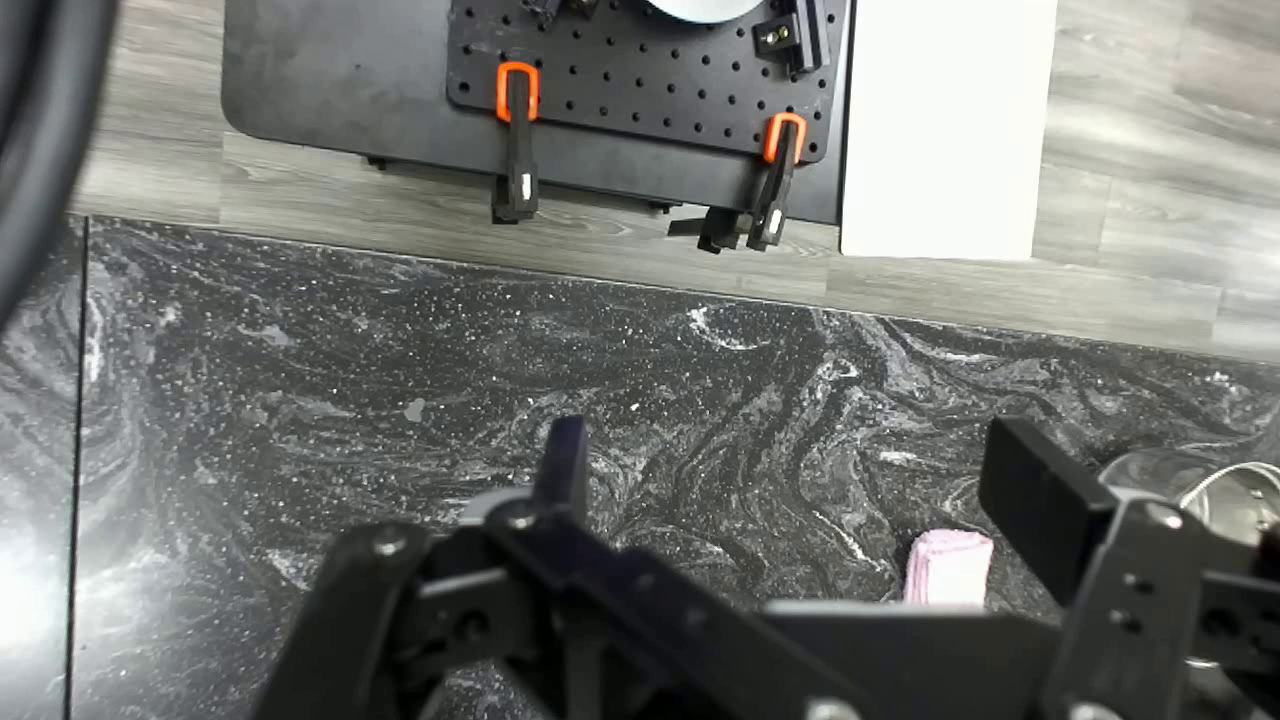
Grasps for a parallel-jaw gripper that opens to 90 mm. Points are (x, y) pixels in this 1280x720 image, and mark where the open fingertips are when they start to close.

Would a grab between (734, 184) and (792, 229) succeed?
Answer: Yes

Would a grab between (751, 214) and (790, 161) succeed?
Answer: No

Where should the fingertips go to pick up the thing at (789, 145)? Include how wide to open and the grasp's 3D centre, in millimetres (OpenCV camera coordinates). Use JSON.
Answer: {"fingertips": [[752, 177], [790, 196]], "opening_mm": 38, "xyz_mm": [101, -140, 589]}

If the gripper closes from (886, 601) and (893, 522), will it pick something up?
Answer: No

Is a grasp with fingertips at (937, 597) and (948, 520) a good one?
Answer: Yes

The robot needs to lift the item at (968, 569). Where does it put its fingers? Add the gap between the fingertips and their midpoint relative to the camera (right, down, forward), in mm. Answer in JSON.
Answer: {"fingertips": [[938, 604], [949, 513]], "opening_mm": 83, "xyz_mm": [256, 170, 632]}

